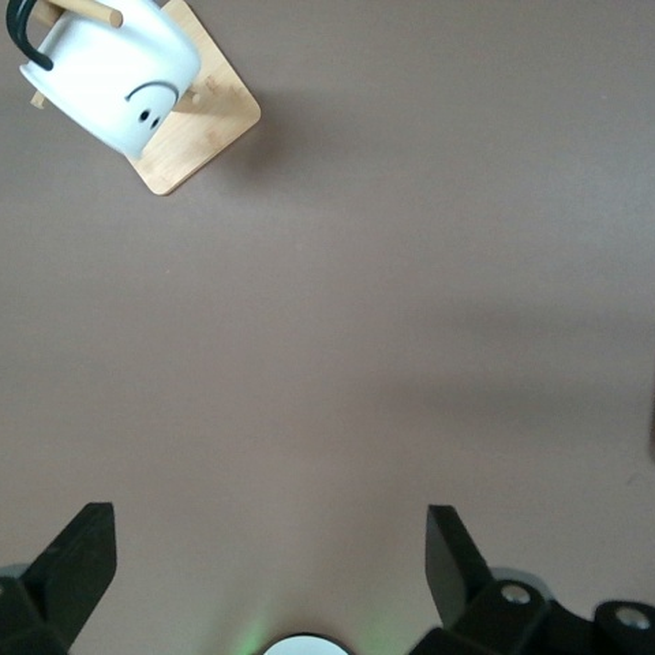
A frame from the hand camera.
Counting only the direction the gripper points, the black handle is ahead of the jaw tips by 166 millimeters.
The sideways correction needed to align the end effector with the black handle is 160 millimeters to the left.
